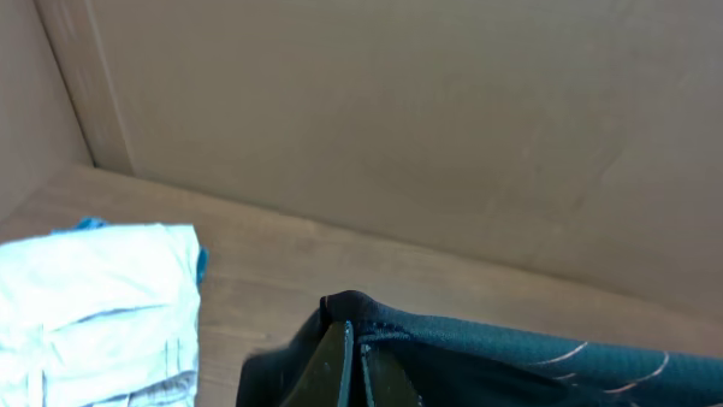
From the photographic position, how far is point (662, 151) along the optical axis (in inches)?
22.83

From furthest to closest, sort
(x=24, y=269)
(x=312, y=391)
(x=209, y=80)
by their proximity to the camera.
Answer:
(x=209, y=80) > (x=24, y=269) > (x=312, y=391)

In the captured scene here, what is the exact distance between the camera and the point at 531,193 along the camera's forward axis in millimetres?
665

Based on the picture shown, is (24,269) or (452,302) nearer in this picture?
(24,269)

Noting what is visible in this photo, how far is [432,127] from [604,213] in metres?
0.346

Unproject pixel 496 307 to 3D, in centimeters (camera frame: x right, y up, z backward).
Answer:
(24.7, -19.1, -72.0)

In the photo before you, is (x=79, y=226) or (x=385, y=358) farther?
(x=79, y=226)

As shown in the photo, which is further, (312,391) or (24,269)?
(24,269)

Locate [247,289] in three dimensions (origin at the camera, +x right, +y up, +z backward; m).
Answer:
(-0.187, -0.140, -0.635)

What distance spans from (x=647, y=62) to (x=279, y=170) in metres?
0.567

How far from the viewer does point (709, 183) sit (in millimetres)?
608

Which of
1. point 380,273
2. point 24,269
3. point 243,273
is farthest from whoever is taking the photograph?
point 380,273

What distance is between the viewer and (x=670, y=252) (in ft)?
2.346

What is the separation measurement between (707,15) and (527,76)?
0.651 feet

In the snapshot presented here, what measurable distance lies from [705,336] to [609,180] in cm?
44.4

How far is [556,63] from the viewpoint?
51.3 cm

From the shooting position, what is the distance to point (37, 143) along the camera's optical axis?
64.6 centimetres

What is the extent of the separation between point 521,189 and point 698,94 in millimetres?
259

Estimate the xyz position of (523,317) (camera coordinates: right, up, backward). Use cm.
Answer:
(29.8, -20.9, -71.8)

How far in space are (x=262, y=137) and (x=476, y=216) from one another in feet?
1.327

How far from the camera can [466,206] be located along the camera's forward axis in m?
0.703

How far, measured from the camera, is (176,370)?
43.9 cm

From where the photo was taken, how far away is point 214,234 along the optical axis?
701 mm
